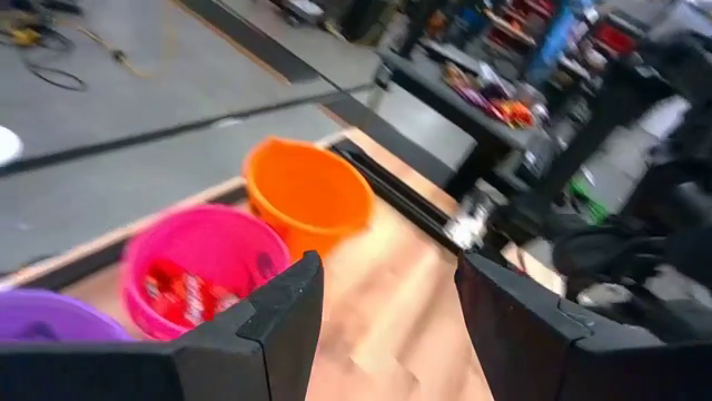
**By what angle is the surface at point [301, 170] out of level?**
~76 degrees

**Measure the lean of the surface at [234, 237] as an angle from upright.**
~12 degrees

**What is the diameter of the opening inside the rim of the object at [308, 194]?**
~15 cm

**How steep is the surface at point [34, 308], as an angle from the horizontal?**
~82 degrees

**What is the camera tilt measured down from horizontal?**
~36 degrees

